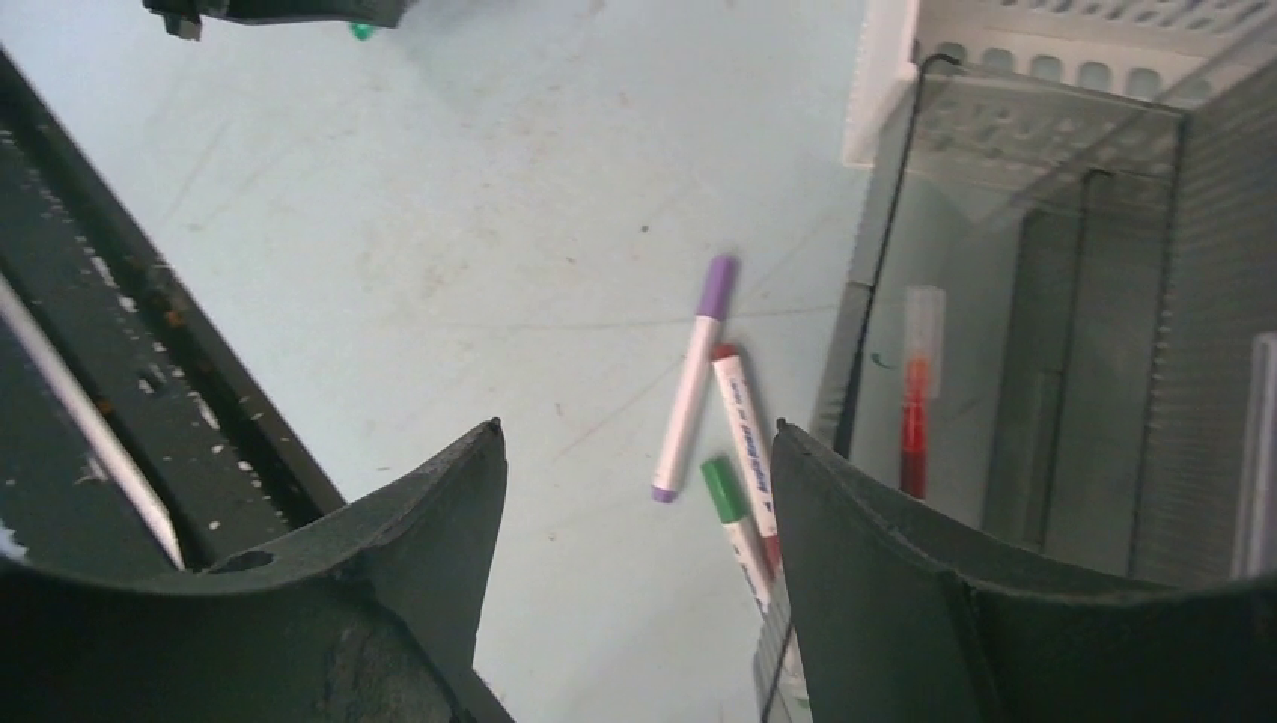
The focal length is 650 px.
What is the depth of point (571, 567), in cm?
32.0
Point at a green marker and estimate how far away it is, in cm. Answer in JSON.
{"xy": [725, 490], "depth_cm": 31.0}
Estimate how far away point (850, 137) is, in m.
0.31
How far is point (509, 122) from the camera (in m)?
0.34
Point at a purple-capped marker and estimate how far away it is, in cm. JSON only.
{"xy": [688, 398], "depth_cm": 31.6}
